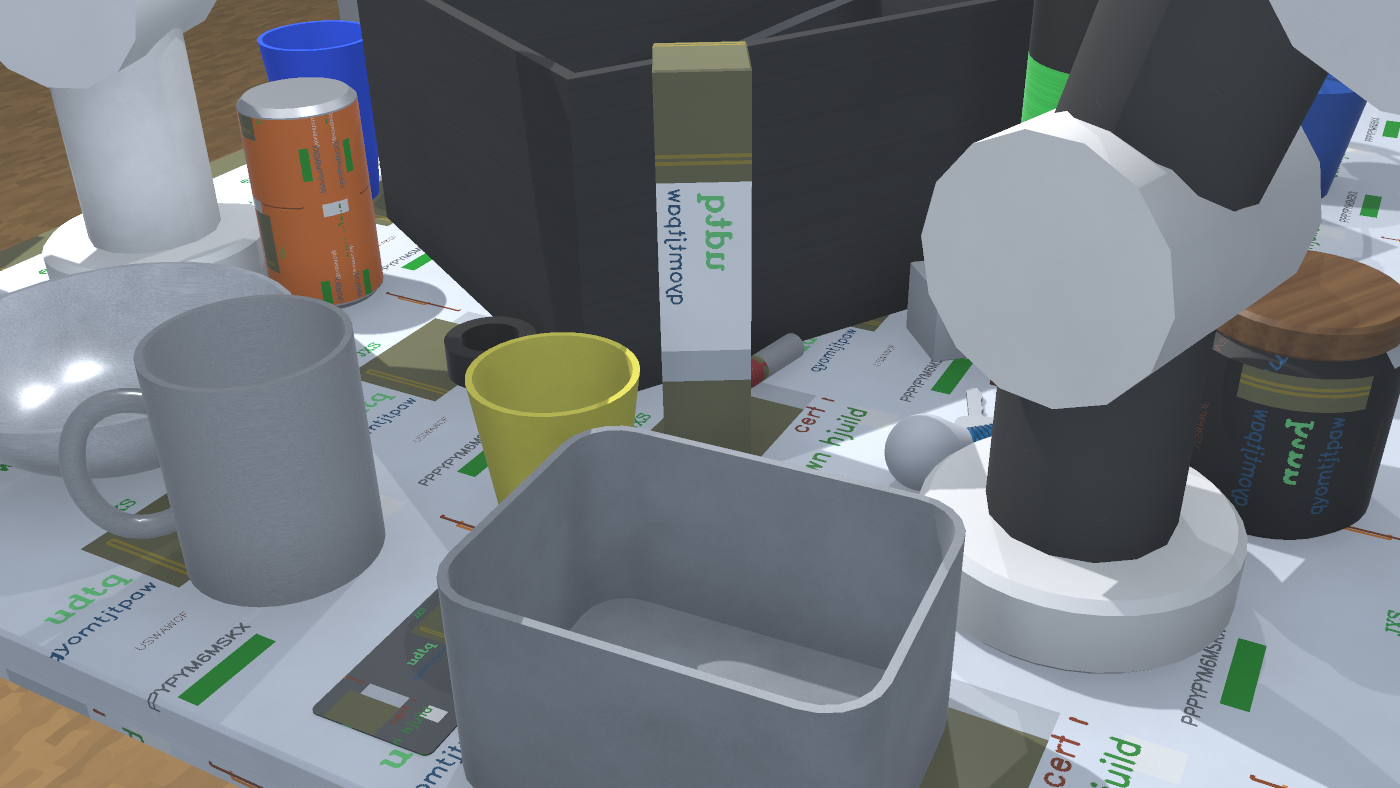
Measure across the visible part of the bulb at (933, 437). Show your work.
Physical size ~ 2.4 cm
Edges: (915, 414), (947, 456)
Size in the image = sqrt((947 - 915)**2 + (456 - 414)**2) = 53 px
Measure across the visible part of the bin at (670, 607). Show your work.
Physical size ~ 16.8 cm
Edges: (440, 607), (957, 607)
Size in the image = 957 - 440 = 517 px
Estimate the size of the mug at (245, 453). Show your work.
Physical size ~ 12.0 cm
Edges: (64, 482), (369, 434)
Size in the image = sqrt((369 - 64)**2 + (482 - 434)**2) = 309 px
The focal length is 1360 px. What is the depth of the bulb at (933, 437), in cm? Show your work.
Depth = focal length * physical size / size in the image = 1360 * 2.4 / 53 = 61.6 cm
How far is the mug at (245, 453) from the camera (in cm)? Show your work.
Depth = focal length * physical size / size in the image = 1360 * 12.0 / 309 = 52.8 cm
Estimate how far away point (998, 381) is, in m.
0.485
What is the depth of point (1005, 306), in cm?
47.1
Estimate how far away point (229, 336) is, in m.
0.579
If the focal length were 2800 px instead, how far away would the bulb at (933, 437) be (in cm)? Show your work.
Depth = focal length * physical size / size in the image = 2800 * 2.4 / 53 = 126.8 cm
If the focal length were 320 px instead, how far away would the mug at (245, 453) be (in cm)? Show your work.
Depth = focal length * physical size / size in the image = 320 * 12.0 / 309 = 12.4 cm
